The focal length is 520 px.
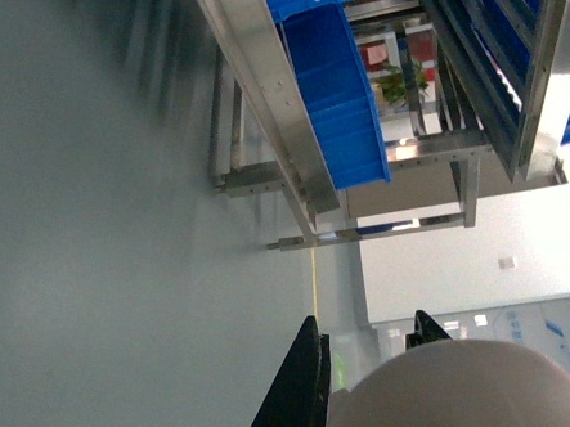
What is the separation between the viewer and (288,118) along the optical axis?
102.9 centimetres

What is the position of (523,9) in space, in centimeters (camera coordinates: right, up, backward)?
(50.8, 43.7, -107.7)

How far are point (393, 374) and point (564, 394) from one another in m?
0.024

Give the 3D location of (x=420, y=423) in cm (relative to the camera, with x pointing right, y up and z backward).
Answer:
(1.8, -2.9, -6.9)

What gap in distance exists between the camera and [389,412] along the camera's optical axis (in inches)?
2.85

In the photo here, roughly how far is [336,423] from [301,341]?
0.98 inches

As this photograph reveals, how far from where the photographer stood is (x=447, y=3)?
60.84 inches

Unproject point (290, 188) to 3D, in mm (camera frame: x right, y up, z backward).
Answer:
(13, 60, -1257)

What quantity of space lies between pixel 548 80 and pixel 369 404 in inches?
41.72

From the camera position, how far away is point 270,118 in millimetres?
1026

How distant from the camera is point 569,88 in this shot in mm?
989

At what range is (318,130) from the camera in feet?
3.781

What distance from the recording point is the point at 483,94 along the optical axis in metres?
1.409

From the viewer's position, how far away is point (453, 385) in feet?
0.236

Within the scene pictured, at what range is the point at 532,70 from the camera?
979 mm
